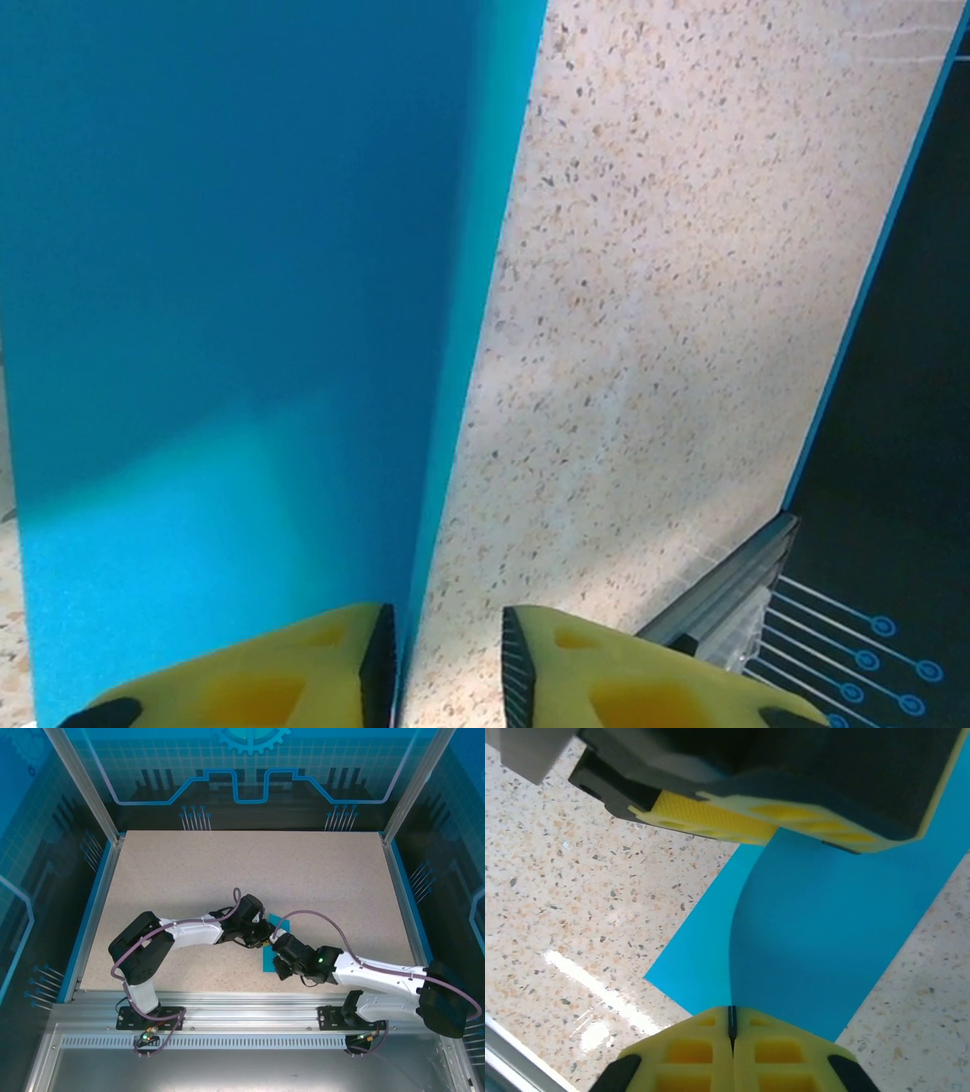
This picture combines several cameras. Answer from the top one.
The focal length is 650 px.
For a straight-on approach to the sheet located at (242, 329), what lateral and vertical repositioning does the gripper need first? (Unit: centimetres) Count right and up as positive.
Answer:
-3.7, 3.1
Measured only along the gripper's pointing direction, how far away from the fingertips is the sheet located at (242, 329)? (Unit: centimetres)
Answer:
3.9
